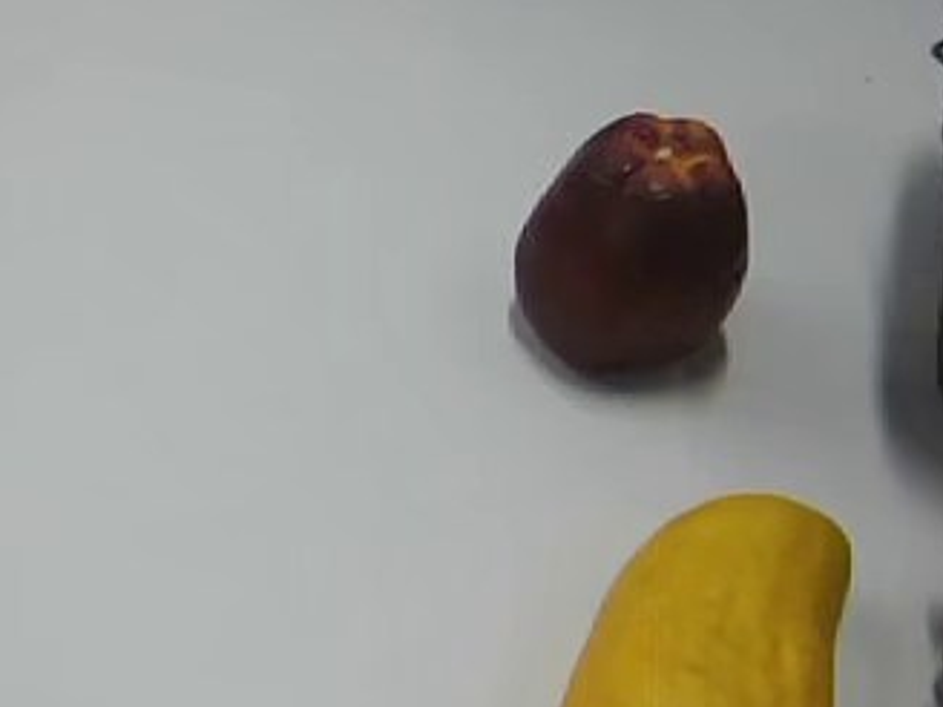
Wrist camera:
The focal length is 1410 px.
depth order the dark red apple vs the dull-yellow mango - farther = dark red apple
line length the dark red apple located at (633, 242) to the dull-yellow mango located at (714, 650) (centimetres) = 13
the dark red apple width, estimated (centimetres) = 7
